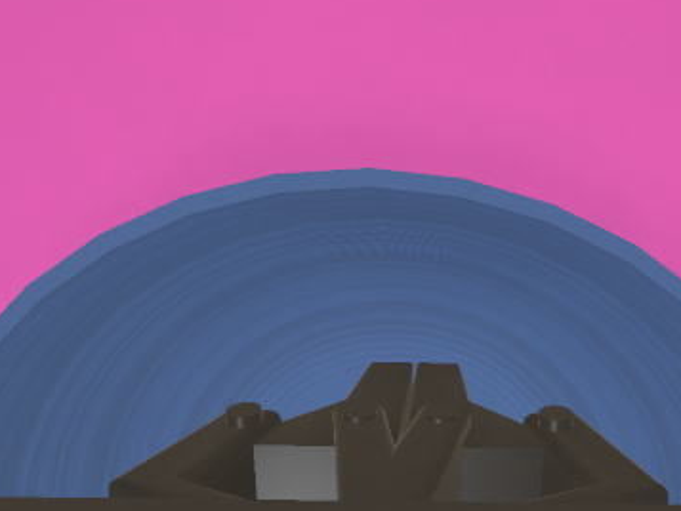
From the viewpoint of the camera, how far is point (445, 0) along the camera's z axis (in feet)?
0.52

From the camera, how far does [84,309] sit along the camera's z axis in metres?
0.14

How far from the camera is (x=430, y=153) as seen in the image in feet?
0.54

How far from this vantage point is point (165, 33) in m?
0.17

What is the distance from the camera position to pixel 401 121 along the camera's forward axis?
0.543ft

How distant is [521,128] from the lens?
161mm
